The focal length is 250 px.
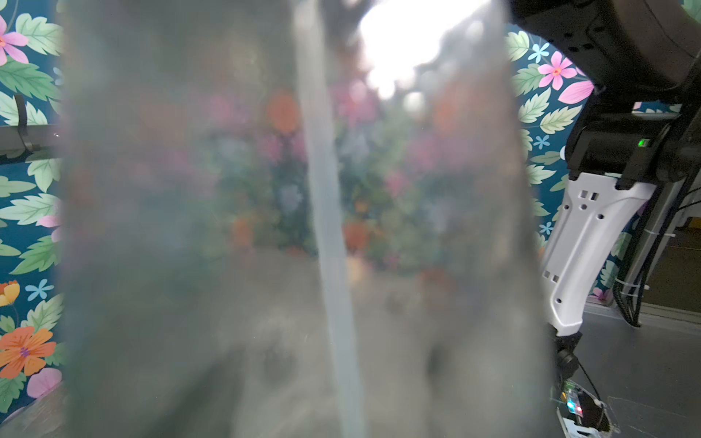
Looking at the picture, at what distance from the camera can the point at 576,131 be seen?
292mm

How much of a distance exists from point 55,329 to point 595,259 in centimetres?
89.8

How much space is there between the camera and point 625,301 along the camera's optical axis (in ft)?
1.795

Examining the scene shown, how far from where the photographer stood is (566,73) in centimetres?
47.9

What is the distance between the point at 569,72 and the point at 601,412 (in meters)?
0.568

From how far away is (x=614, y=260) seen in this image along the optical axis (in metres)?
0.569

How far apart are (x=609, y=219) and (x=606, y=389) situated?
35.5 centimetres

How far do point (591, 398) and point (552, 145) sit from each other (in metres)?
0.448

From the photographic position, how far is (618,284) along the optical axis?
56.0 cm

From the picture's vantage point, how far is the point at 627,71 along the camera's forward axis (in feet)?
0.705

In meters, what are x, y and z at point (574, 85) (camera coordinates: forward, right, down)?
(0.483, 0.469, -0.250)

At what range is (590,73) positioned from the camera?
0.725 ft

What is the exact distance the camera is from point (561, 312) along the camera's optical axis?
0.312m

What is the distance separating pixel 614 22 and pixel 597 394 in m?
0.517

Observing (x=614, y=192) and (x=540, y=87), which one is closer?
(x=614, y=192)

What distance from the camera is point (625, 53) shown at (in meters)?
0.205

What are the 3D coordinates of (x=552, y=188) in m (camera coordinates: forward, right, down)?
(0.558, 0.490, -0.069)

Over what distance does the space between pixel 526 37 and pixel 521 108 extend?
122mm

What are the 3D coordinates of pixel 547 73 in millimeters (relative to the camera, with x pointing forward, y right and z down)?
(487, 418, -275)

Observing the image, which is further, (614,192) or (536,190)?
(536,190)
